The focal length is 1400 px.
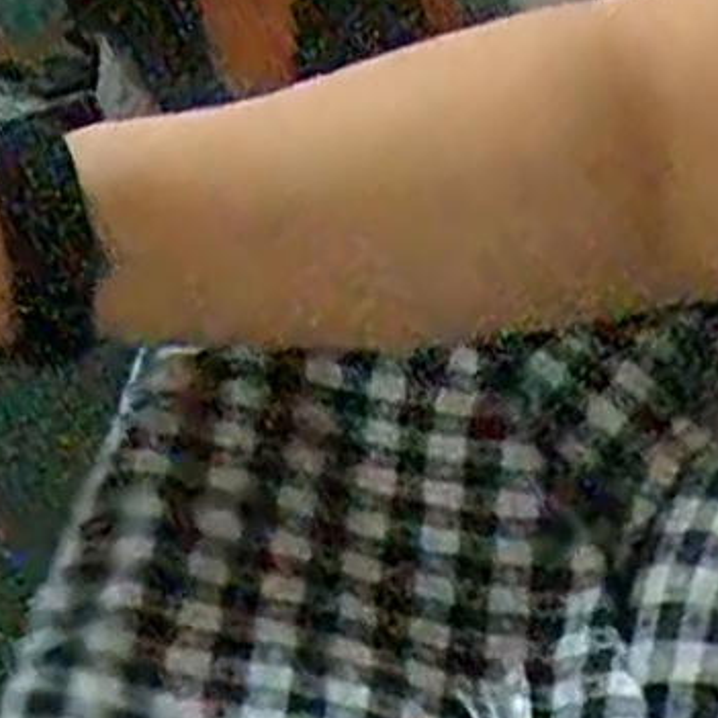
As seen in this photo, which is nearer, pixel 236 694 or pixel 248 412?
pixel 236 694

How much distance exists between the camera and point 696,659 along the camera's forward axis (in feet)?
1.233

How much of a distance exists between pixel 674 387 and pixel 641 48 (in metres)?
0.104

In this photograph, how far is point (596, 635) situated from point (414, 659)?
53 mm

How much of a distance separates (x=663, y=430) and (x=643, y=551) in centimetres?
3.9

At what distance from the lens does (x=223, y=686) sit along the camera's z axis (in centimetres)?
38.4

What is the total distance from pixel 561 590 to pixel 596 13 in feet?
0.565

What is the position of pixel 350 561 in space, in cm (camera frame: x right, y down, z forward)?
(-0.2, 6.0, 41.2)

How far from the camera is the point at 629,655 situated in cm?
38.5

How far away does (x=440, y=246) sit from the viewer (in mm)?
434

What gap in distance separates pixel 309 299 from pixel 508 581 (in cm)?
10.4

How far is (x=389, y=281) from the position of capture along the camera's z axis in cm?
43.4

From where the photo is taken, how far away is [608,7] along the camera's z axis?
0.422m

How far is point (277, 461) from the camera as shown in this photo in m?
0.419

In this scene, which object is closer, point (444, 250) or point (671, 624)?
point (671, 624)

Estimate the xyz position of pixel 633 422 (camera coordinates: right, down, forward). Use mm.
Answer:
(84, 20, 429)

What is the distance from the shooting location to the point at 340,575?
1.347 ft

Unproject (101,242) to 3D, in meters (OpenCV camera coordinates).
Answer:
(-0.072, -0.033, 0.396)

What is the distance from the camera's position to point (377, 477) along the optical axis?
1.379 feet

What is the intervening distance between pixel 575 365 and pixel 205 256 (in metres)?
0.117
